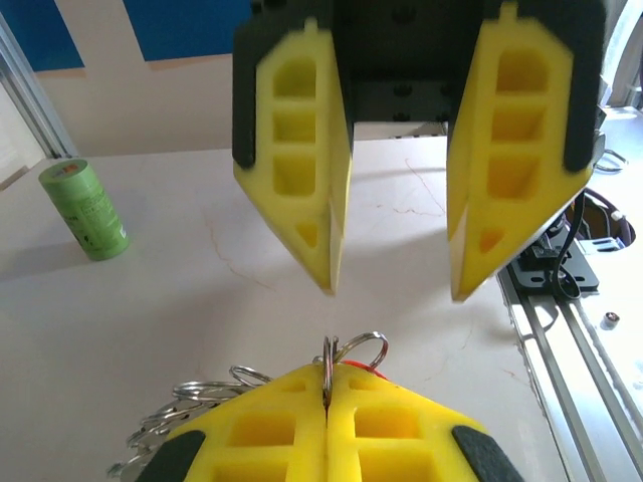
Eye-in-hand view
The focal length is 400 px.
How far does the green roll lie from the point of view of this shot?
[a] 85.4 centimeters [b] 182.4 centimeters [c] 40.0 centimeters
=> [c]
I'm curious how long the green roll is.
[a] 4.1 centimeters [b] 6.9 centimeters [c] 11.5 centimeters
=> [c]
